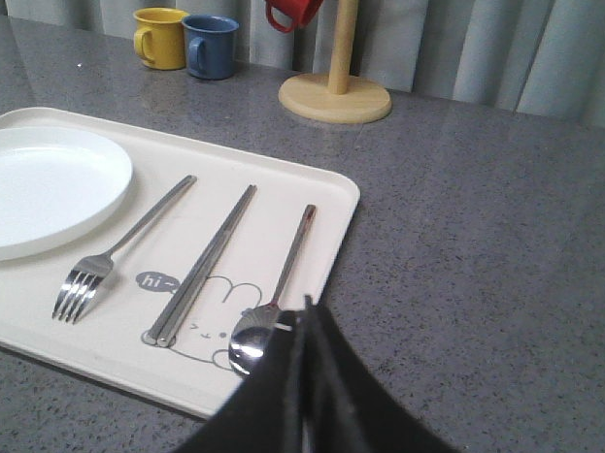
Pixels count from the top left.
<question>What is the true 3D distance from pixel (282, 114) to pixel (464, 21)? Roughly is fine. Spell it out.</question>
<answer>eleven inches</answer>
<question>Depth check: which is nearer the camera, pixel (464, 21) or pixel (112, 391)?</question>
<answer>pixel (112, 391)</answer>
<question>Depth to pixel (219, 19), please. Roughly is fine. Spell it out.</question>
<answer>twenty-six inches</answer>
